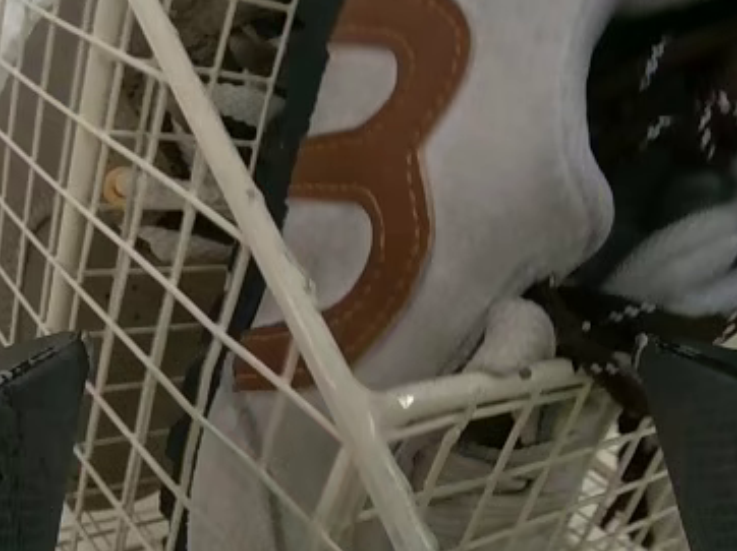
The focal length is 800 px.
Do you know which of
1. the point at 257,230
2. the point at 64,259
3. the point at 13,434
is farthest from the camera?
the point at 64,259

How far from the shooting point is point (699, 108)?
10.9cm

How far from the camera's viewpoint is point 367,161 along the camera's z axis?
119mm

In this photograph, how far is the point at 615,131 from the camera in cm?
11.1

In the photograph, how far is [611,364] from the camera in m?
0.114

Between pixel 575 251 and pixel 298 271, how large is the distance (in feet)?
0.114

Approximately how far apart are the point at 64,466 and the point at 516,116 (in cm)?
6.8

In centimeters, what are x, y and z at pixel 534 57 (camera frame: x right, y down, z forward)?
(2.0, -2.7, 10.3)

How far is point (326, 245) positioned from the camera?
12.2 centimetres

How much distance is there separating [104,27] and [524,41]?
0.069 m

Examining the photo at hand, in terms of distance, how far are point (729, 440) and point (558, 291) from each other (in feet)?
0.114

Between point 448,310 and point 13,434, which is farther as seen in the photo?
point 448,310

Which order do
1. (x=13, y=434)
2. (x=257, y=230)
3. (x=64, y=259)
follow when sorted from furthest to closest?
(x=64, y=259)
(x=257, y=230)
(x=13, y=434)

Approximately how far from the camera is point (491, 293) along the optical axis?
4.16 inches

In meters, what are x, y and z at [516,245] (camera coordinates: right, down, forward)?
(0.018, -0.004, 0.103)

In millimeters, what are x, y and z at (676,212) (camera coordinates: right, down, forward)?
(42, -9, 115)

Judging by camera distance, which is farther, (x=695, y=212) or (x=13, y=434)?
(x=695, y=212)

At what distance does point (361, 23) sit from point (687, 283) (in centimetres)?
6.1

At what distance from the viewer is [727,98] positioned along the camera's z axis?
0.352 feet

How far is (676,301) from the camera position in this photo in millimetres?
117

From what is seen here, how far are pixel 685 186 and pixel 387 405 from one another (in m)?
0.053

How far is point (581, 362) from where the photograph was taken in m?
0.113
